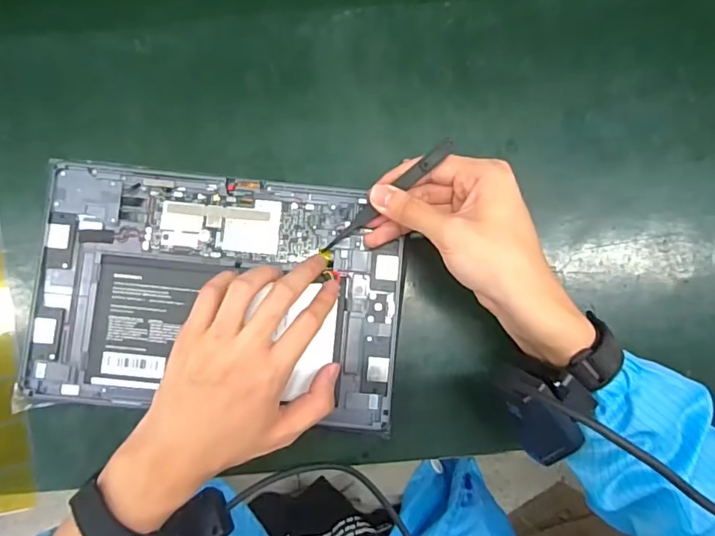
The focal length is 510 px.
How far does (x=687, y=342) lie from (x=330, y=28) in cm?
36.8

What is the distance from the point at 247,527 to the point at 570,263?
0.377 metres

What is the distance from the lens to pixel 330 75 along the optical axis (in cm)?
40.2

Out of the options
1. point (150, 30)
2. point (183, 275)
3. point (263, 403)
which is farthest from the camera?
point (150, 30)

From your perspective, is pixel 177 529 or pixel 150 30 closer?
pixel 177 529

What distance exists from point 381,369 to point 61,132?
308mm

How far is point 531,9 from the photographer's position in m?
0.413

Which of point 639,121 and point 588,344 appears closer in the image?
point 588,344

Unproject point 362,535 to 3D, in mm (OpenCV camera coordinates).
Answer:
(4, 250, 474)

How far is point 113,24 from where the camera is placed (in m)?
0.401

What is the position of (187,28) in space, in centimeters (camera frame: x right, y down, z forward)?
(-13.6, -19.1, 39.9)

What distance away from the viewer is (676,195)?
41.2cm

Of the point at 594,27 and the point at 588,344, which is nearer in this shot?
the point at 588,344

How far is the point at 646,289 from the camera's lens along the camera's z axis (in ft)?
1.316

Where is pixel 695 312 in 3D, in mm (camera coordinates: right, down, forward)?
(257, 34, 402)

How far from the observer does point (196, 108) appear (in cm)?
39.4

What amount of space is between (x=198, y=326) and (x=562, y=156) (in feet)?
0.996

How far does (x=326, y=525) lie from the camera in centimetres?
49.6

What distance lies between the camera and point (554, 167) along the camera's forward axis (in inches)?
15.98

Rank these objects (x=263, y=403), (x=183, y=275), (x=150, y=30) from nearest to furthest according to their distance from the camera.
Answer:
(x=263, y=403) → (x=183, y=275) → (x=150, y=30)

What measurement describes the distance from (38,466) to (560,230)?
17.00 inches

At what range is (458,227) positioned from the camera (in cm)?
30.8

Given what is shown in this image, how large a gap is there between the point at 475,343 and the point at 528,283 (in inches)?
3.72
